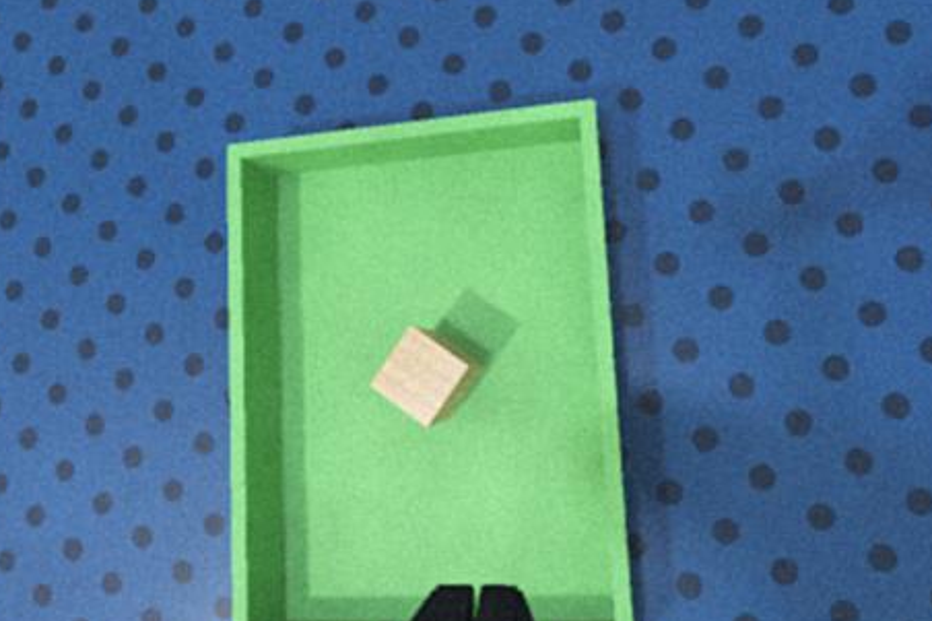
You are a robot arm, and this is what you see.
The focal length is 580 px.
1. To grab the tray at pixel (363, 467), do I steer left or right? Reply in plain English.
Going by the photo, left.
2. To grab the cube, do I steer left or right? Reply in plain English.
Going by the photo, left.
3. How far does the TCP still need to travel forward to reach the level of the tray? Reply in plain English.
14.8cm ahead.
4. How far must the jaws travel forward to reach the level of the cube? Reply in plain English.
Still 13.1cm.
